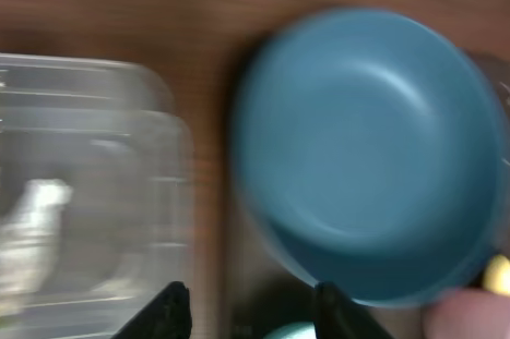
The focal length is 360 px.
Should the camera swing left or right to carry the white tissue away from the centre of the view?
right

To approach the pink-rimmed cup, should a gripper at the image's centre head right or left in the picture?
right

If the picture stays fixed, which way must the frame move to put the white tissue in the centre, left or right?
left

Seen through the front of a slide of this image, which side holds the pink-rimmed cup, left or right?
right

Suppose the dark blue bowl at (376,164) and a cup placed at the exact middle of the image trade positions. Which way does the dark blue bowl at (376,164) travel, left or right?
left

